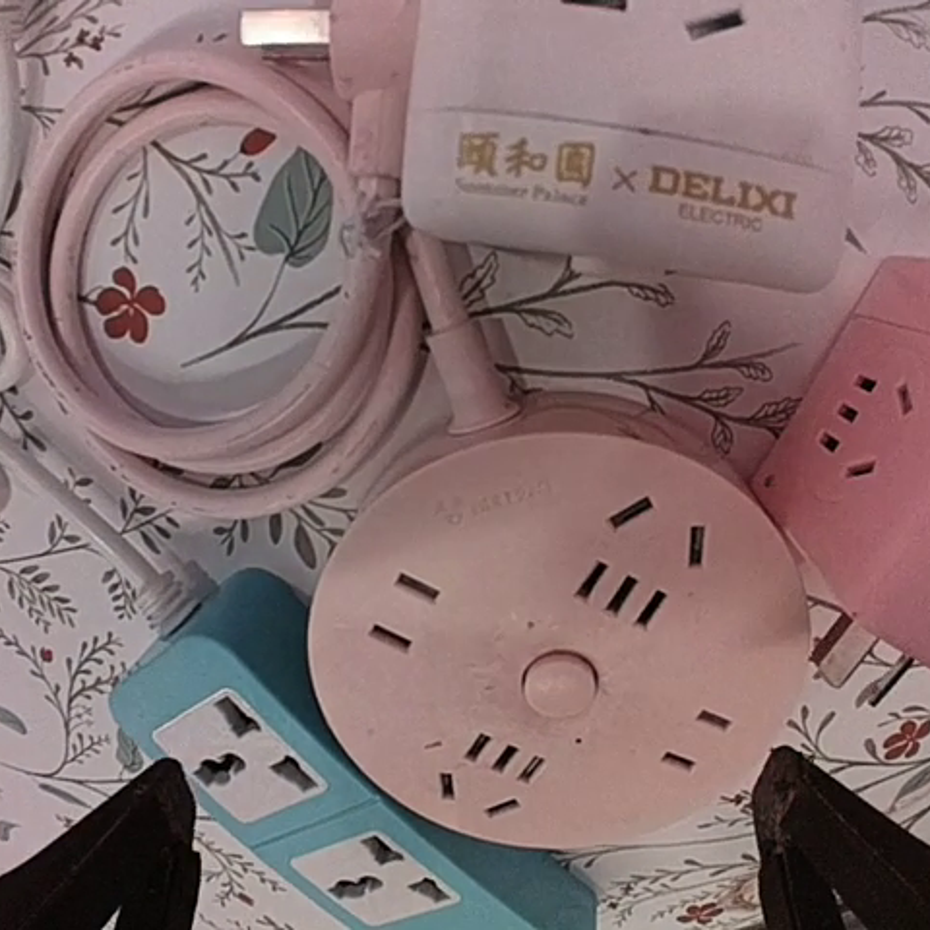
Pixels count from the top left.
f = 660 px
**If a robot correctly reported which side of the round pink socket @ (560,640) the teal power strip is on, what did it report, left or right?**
left

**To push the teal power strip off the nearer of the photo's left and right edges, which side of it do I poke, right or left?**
right

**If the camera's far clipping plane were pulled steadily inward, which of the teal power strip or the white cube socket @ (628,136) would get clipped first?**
the teal power strip

